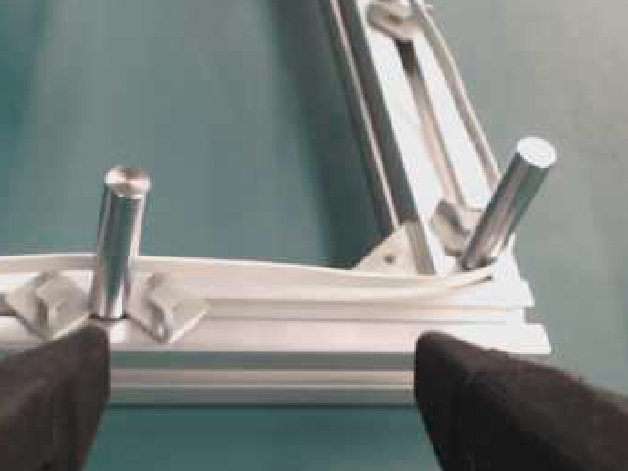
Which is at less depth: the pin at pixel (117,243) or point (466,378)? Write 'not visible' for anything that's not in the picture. point (466,378)
